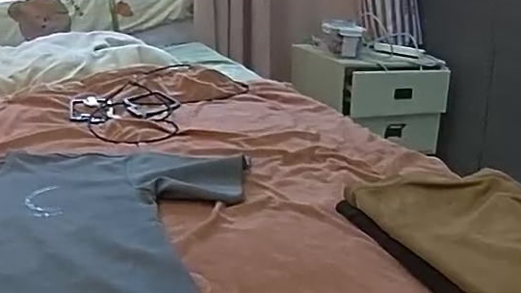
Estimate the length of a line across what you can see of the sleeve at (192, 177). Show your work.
Physical size ≈ 16.8 cm
Edge pixels: (129, 176), (244, 179)
Apparent size = √((244 − 129)² + (179 − 176)²) = 115 px
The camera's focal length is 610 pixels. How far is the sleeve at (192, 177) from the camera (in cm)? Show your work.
Depth = focal length × physical size / apparent size = 610 × 16.8 / 115 = 89.1 cm
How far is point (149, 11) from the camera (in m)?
1.97
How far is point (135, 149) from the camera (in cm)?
102.0
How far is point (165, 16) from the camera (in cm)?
198.2
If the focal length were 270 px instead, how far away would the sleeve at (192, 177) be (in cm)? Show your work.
Depth = focal length × physical size / apparent size = 270 × 16.8 / 115 = 39.4 cm
